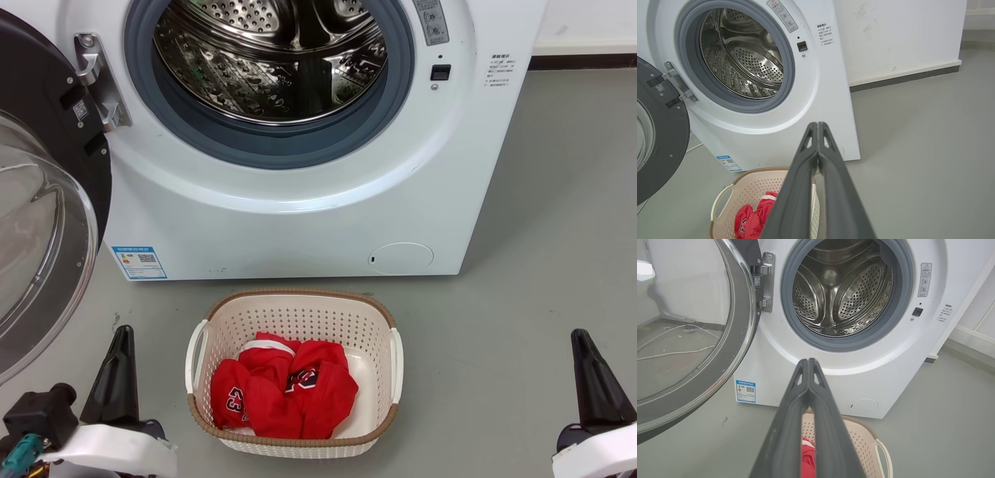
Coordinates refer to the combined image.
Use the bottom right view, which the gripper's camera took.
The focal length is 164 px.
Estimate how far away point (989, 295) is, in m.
1.36
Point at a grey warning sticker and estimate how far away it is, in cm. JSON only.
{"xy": [925, 279], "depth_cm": 39.7}
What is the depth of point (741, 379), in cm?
56.3
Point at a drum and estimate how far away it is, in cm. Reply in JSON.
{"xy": [839, 292], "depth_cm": 78.6}
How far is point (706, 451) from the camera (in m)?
0.50
